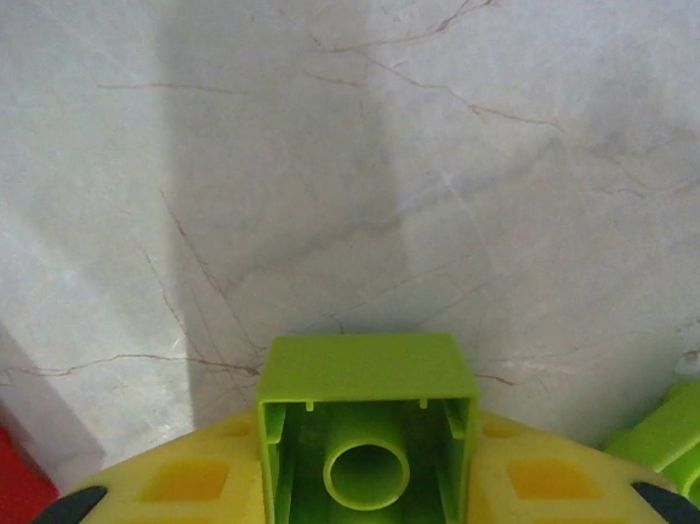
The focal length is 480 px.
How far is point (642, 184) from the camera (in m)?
0.085
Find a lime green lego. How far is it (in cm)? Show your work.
Pixel: (366, 416)
Opposite edges: (260, 439), (473, 439)
Span in pixels = 473 - 260 = 213 px
Actual span: about 3.2 cm
Depth = focal length * actual span / span in pixels = 480 * 3.2 / 213 = 7.2 cm
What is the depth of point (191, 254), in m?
0.085
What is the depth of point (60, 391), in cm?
9.2
